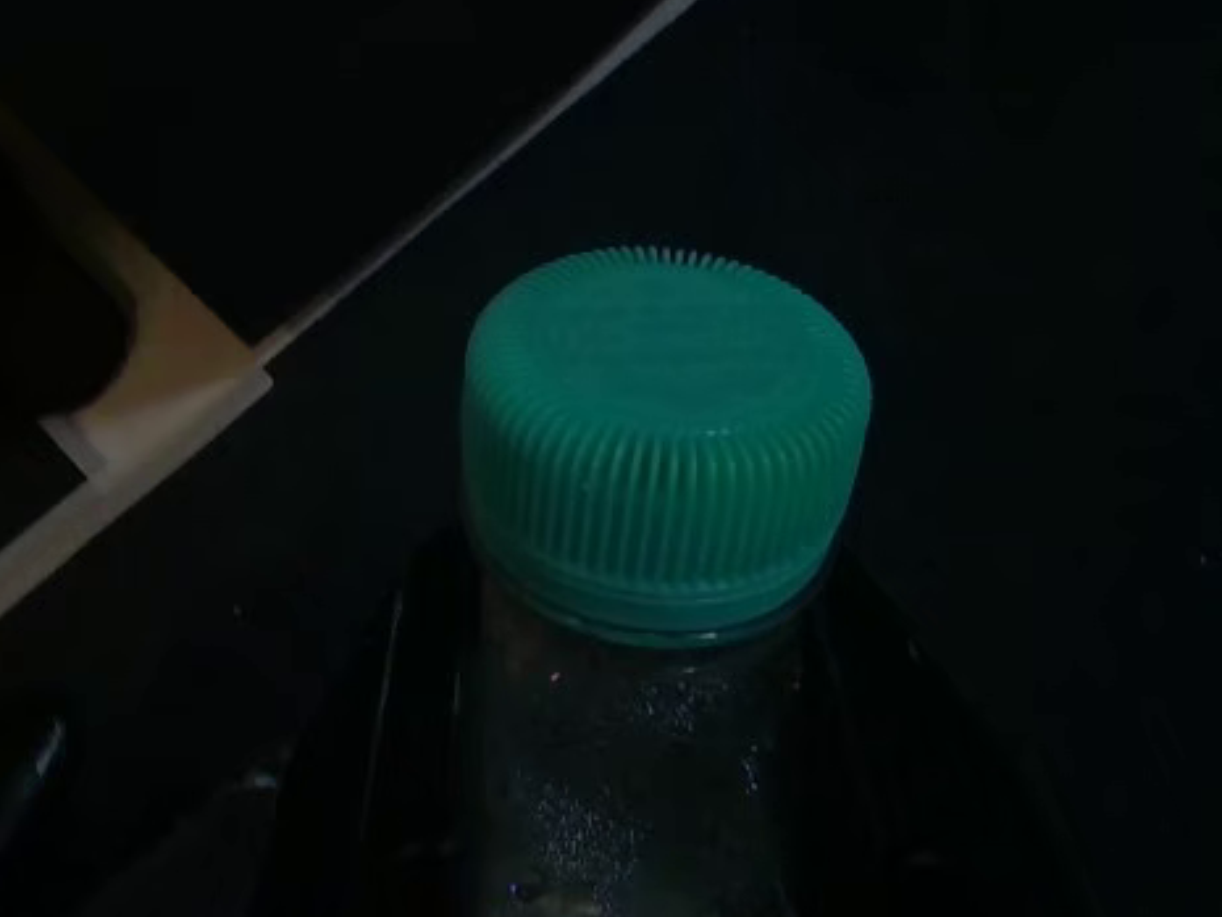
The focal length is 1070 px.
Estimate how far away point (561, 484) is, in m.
0.07
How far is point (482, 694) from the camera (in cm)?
7.9
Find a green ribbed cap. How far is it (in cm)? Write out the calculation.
Position in the image: (666, 403)
Edge pixels: (463, 445), (860, 445)
Span in pixels = 860 − 463 = 397 px
Real span ≈ 2.7 cm
Depth = focal length × real span / span in pixels = 1070 × 2.7 / 397 = 7.3 cm
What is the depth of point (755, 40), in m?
0.75
